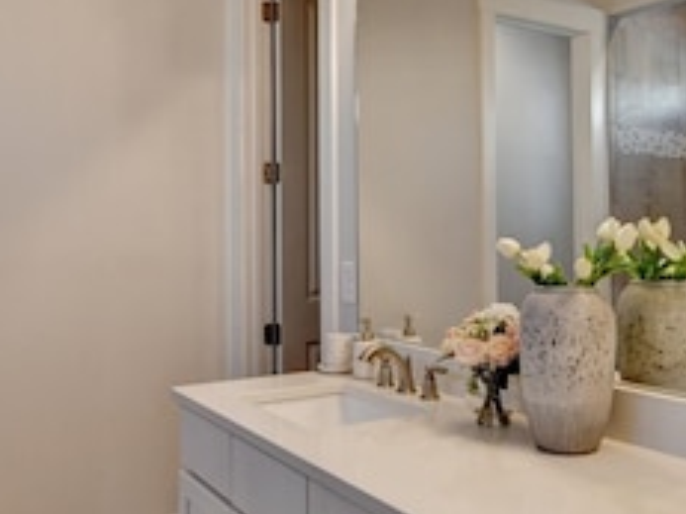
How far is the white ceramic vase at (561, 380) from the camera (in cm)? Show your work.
Edges: (567, 284), (567, 455)
Physical size ≈ 28.5 cm
Size in the image = 455 − 284 = 171 px
Focal length ≈ 800 px
Depth = focal length × physical size ÷ size in the image = 800 × 28.5 ÷ 171 = 133.3 cm
